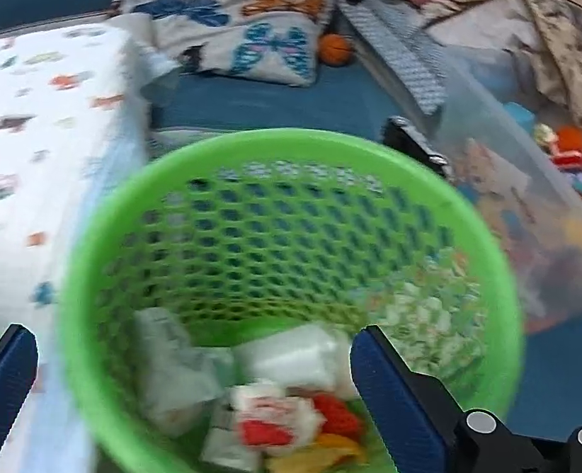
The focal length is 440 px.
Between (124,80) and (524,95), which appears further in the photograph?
(524,95)

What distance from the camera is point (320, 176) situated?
0.339m

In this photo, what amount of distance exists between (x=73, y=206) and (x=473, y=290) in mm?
273

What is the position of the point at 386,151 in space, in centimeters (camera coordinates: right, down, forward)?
(7.3, -6.2, 31.7)

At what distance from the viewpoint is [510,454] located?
0.067 meters

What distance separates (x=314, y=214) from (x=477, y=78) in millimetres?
501

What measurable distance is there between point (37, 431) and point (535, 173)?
57.6 centimetres

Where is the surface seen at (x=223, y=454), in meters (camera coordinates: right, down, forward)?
(-0.043, 0.163, 0.294)

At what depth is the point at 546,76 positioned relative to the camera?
0.679 meters

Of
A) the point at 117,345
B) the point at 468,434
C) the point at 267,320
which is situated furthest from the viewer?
the point at 267,320

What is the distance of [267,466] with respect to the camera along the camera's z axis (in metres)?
0.321

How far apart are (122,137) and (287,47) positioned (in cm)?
77.2

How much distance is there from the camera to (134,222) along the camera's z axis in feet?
0.898

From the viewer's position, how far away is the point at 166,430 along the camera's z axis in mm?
256

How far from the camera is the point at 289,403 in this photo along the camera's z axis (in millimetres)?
282

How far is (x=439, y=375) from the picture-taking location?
0.289 meters

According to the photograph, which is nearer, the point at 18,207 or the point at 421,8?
the point at 18,207

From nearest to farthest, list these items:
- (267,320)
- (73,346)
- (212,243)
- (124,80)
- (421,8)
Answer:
(73,346) → (212,243) → (124,80) → (267,320) → (421,8)

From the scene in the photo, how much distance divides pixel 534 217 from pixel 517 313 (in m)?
0.345

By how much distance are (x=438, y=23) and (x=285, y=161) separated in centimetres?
71.4

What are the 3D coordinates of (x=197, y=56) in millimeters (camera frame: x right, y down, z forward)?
(-210, -432, 967)

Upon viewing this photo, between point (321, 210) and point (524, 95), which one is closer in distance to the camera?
point (321, 210)

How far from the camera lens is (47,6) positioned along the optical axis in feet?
3.219
